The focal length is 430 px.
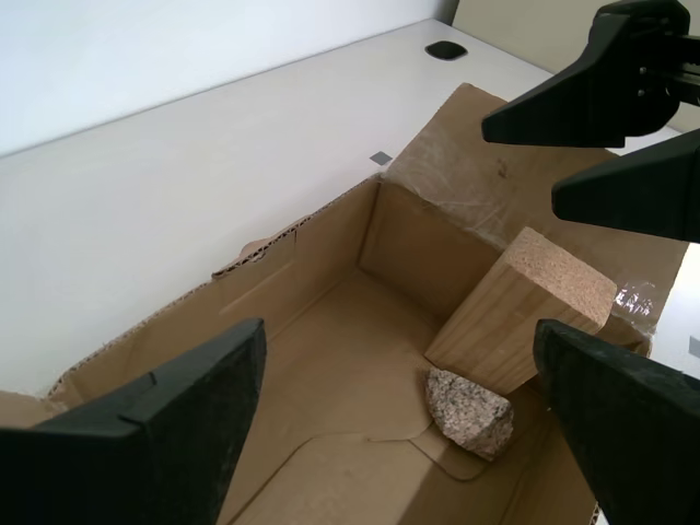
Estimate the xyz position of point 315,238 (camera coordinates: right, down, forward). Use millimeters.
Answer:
(-27, -17, 278)

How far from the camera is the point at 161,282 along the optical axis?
0.338 m

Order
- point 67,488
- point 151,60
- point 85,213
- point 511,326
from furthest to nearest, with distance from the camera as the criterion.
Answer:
point 151,60, point 85,213, point 511,326, point 67,488

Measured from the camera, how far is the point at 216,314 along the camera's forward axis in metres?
0.236

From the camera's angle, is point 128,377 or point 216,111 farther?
point 216,111

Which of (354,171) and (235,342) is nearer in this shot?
(235,342)

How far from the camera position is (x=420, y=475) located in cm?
27.0

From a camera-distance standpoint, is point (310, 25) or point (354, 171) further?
point (310, 25)

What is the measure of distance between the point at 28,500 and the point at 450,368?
288 millimetres

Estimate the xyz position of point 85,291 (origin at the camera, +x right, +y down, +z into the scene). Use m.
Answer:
(-0.204, 0.019, 0.321)

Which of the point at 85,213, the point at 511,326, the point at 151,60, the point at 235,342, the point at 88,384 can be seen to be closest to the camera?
the point at 235,342

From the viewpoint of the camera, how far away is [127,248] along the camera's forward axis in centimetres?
35.4

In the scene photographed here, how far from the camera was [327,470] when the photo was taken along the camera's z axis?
0.263 meters

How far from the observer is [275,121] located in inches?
20.14

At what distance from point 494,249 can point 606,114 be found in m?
0.098

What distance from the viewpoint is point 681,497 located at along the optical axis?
0.064m

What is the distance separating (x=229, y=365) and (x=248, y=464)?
8.09 inches

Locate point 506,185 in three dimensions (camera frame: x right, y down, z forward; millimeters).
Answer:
(92, -50, 265)

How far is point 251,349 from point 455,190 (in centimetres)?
21.3

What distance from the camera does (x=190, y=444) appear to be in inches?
2.78

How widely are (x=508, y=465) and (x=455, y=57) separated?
0.662 metres

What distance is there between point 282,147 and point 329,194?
89 mm

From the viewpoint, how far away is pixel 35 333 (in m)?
0.293
